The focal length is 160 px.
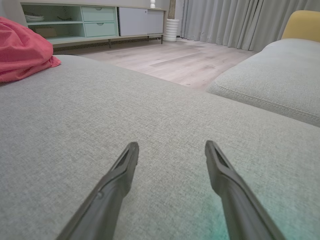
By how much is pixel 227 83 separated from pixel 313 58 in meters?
0.56

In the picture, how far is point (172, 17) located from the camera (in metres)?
3.08

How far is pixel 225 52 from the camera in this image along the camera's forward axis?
266.5cm

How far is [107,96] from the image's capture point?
0.22m

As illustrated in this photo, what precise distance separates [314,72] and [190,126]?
57.2 cm

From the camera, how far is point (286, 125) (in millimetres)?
189

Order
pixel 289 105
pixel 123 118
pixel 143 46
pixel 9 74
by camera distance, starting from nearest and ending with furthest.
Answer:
pixel 123 118 < pixel 9 74 < pixel 289 105 < pixel 143 46

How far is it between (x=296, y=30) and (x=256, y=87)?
229.2 centimetres

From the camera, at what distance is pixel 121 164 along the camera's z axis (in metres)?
0.09

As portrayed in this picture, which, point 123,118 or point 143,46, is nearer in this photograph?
point 123,118

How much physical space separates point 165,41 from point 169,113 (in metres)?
3.23

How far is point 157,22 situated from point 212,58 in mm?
1100

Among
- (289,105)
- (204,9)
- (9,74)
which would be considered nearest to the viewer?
(9,74)

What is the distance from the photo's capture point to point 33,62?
286mm

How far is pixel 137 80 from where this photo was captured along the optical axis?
0.967 ft

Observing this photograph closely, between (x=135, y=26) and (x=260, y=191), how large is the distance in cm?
264.7

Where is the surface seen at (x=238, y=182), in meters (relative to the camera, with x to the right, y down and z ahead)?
(0.035, 0.028, 0.069)

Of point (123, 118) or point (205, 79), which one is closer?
point (123, 118)

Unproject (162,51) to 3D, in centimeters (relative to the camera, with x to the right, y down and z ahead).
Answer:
(4.3, -95.6, 239.4)

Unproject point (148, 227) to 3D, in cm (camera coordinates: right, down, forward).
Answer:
(-0.6, 5.8, 8.4)

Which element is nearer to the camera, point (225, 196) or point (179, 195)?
point (225, 196)

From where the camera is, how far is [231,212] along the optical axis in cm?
6.2

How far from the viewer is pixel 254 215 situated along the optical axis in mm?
54
